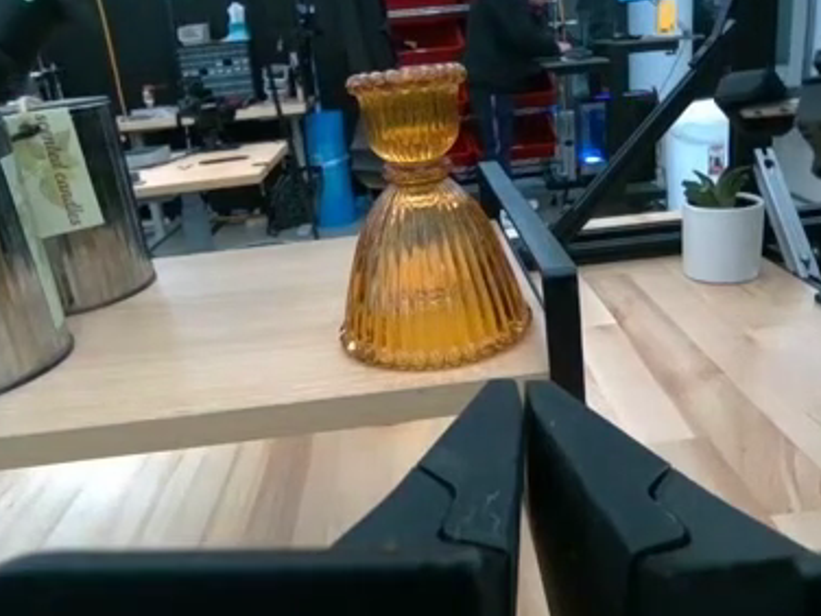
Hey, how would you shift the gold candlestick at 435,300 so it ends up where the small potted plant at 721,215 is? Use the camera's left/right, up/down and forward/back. right by 25.7 centimeters, up by 7.8 centimeters, forward by 44.4 centimeters
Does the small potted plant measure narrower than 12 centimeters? yes
